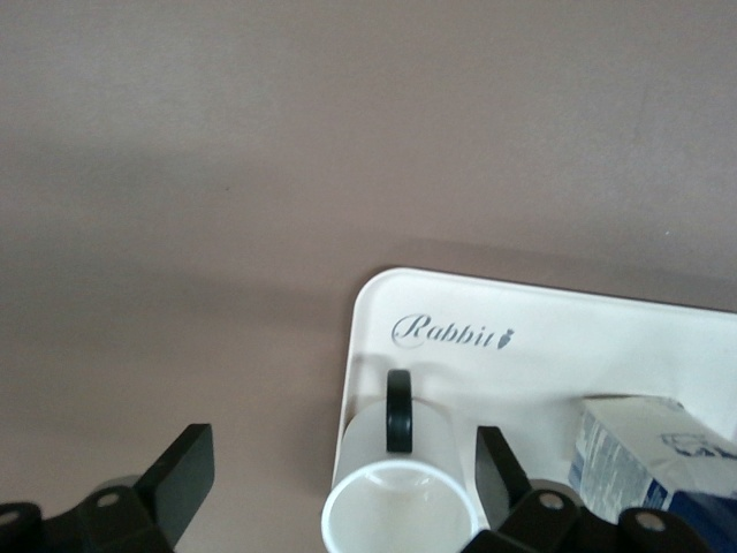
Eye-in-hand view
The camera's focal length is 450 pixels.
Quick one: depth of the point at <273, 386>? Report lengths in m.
0.349
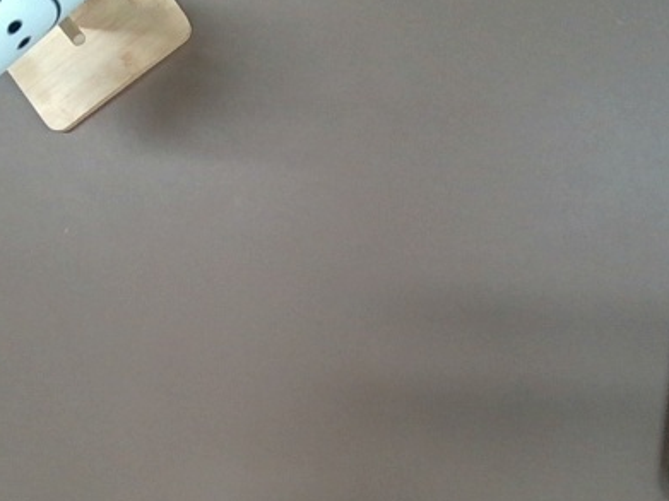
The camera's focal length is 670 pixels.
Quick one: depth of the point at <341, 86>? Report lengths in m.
0.617
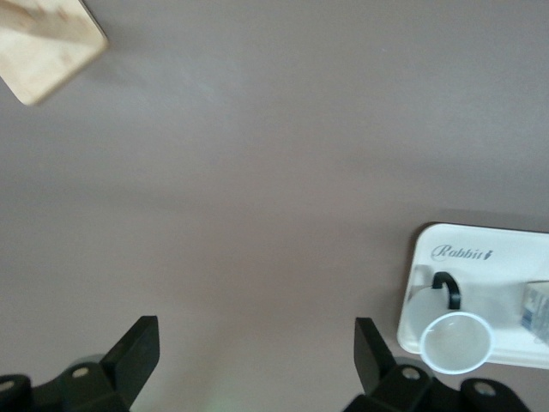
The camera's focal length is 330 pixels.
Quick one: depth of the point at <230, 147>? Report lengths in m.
0.486
